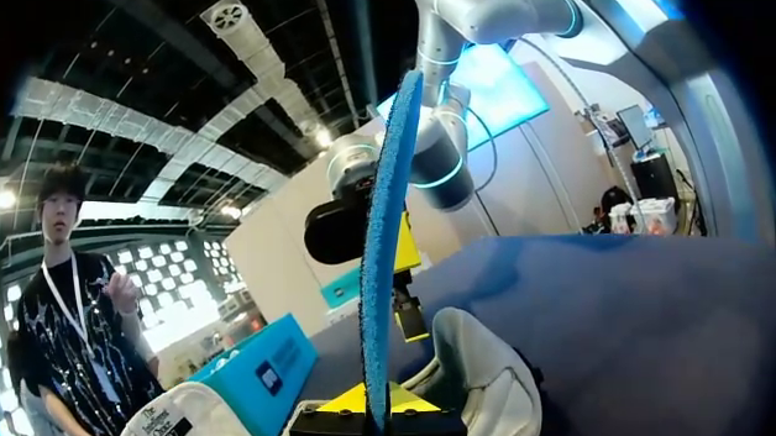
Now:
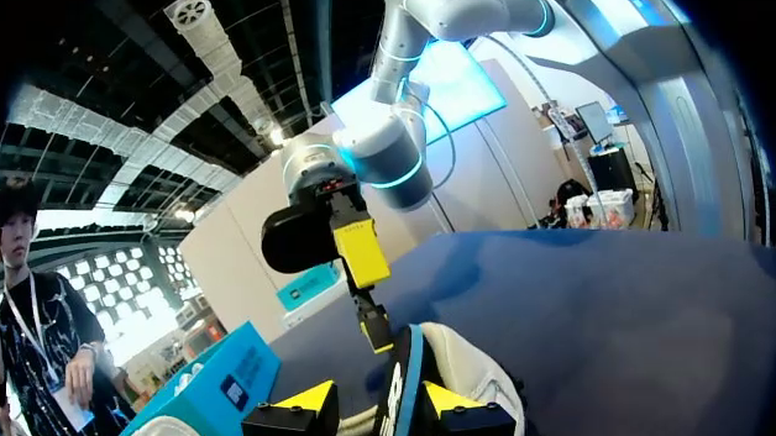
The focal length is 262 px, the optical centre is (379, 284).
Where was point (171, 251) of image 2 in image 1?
[216, 245]
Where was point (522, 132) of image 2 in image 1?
[565, 137]
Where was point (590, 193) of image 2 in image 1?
[633, 201]
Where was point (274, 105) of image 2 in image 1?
[320, 107]
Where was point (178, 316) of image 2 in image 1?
[220, 308]
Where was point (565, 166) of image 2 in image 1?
[609, 172]
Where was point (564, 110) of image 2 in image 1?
[605, 114]
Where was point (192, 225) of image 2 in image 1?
[238, 221]
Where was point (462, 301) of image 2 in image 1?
[501, 300]
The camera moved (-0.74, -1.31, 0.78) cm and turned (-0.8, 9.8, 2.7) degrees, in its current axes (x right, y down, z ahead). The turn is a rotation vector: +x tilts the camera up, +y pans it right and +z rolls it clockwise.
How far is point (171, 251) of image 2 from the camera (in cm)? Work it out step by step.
Same point in image 1: (216, 245)
Lens distortion: too large to triangulate
Depth by eye ≈ 557.9 cm
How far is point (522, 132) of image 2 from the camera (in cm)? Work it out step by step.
Same point in image 1: (565, 137)
Lens distortion: too large to triangulate
Depth by eye ≈ 204.3 cm
